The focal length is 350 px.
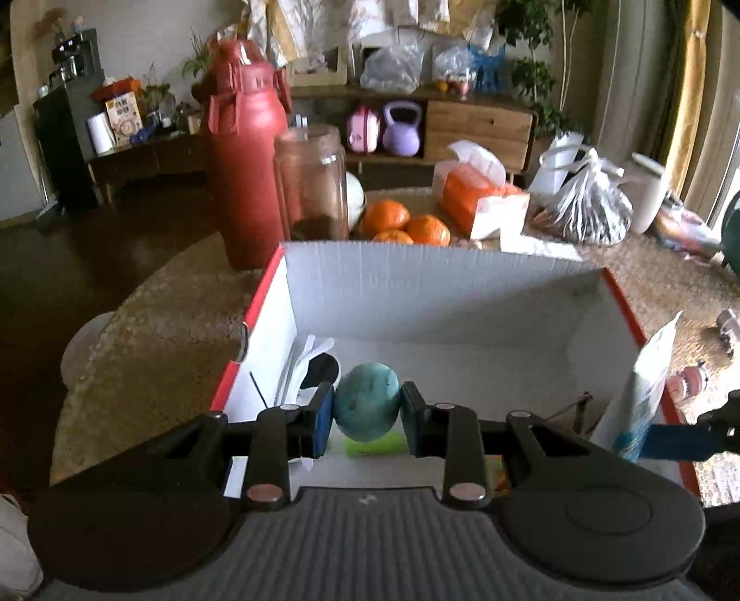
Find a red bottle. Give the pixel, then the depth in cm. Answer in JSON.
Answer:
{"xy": [248, 153], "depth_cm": 29.7}

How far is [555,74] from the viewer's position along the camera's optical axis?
1214mm

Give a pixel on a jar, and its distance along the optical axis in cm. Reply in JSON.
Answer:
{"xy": [314, 186], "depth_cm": 28.9}

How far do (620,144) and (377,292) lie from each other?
5.624ft

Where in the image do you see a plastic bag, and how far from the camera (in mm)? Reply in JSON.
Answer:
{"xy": [592, 208], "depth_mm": 446}

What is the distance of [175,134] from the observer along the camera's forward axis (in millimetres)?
1453

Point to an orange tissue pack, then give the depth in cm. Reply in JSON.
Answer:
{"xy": [477, 194], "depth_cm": 41.8}

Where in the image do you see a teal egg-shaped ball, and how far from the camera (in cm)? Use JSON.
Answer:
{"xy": [366, 402], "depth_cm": 13.4}

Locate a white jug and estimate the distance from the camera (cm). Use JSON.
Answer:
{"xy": [650, 190], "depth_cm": 43.4}

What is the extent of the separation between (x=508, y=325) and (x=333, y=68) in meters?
1.719

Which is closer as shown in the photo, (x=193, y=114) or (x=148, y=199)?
(x=193, y=114)

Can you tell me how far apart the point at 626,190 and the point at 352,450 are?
0.623 m

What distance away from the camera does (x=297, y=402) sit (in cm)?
27.3

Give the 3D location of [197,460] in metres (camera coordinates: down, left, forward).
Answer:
(0.035, 0.039, 0.068)

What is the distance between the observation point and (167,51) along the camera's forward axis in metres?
1.325

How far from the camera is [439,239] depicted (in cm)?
40.4

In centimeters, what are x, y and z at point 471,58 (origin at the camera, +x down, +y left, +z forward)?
(-121.6, -51.2, 130.6)

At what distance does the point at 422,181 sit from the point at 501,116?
0.501m

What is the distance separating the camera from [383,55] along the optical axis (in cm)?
120.0

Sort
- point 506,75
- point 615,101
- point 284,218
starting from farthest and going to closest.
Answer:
point 506,75, point 615,101, point 284,218

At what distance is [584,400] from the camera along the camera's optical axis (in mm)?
213

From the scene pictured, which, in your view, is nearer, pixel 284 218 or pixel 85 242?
pixel 284 218

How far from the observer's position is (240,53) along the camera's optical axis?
25.5 centimetres
